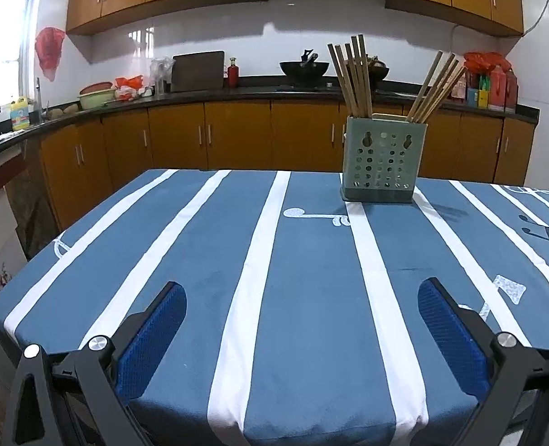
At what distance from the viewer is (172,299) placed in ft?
0.355

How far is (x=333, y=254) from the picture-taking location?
1.087 ft

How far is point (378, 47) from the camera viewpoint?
1688 mm

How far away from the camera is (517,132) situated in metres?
1.337

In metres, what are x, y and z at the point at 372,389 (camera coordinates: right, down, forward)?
(0.069, 0.126, 0.173)

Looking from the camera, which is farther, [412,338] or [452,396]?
[412,338]

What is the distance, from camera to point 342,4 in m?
1.556

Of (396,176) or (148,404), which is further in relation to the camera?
(396,176)

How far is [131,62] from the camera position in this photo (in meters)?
1.836

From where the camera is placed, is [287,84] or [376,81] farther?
[287,84]

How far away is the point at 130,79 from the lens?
5.978 feet

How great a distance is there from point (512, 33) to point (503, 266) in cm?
238.5

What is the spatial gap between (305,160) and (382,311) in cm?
141.5

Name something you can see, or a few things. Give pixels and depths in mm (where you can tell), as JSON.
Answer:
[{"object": "pale green perforated utensil holder", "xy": [383, 162], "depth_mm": 425}, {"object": "dark counter", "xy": [257, 83]}]

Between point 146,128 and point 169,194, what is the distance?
4.265 feet

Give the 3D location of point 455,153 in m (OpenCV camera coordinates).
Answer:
(1.149, -0.431, 1.480)

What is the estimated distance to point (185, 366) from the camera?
19.5 cm

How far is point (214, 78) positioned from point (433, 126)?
61.38 inches
